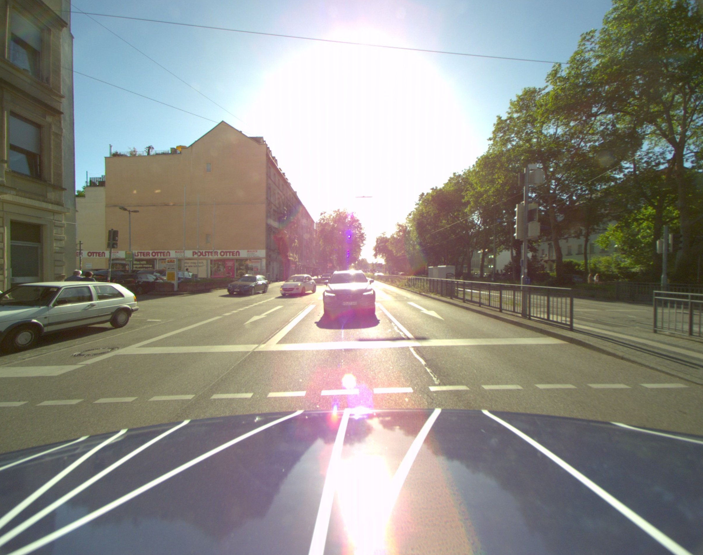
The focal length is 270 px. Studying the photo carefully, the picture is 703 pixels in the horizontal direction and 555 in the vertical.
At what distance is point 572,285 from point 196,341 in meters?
31.9

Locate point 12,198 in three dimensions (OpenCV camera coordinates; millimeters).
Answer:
(-10156, -2356, 7815)

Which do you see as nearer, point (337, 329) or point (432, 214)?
point (337, 329)

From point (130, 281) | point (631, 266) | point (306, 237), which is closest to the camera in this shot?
point (130, 281)

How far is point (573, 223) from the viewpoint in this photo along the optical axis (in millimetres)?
32739

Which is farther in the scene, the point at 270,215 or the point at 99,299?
the point at 270,215

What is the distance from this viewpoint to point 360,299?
9.73 meters

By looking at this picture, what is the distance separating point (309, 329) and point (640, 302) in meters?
17.4

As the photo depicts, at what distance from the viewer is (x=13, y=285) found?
29.3 feet

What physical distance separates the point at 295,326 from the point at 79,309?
563 cm

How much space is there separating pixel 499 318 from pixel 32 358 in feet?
38.7

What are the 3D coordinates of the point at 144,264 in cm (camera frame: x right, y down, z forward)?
(-3003, -195, 3812)

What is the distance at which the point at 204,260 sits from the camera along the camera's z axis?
37.2 meters

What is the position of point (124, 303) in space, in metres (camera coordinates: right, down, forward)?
(-7.13, 0.81, 8.27)

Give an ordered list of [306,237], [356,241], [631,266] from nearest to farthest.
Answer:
[631,266]
[306,237]
[356,241]

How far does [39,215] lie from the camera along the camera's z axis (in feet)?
31.3

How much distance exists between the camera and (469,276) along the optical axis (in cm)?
4708

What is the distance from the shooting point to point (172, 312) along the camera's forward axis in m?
12.1

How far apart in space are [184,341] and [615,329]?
447 inches

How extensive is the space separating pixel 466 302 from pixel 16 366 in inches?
516

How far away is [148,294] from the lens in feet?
62.2

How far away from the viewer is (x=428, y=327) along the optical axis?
791 centimetres

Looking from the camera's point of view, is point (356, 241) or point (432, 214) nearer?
point (432, 214)
